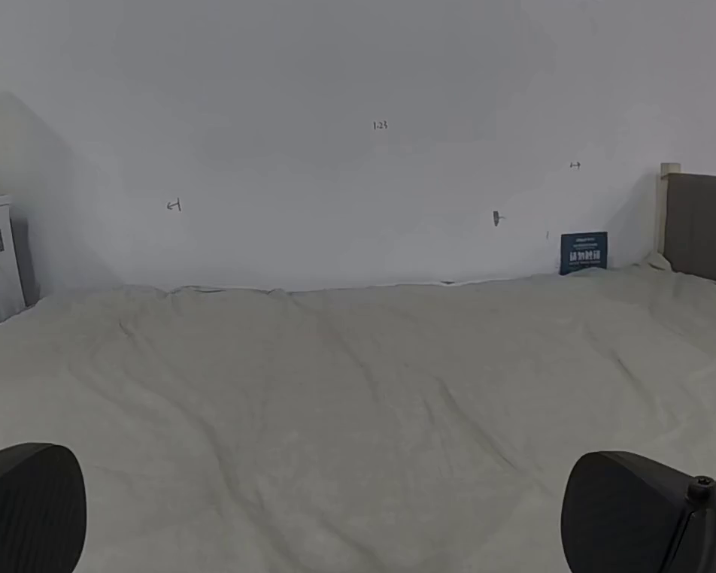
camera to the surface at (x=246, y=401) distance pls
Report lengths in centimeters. 62.2
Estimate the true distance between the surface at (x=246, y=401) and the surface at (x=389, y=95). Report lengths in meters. 0.924
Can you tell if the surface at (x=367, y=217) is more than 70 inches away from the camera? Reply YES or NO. NO
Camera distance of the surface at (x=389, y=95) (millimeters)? 1138
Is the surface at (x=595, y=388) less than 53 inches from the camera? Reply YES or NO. YES
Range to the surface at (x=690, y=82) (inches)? 43.4
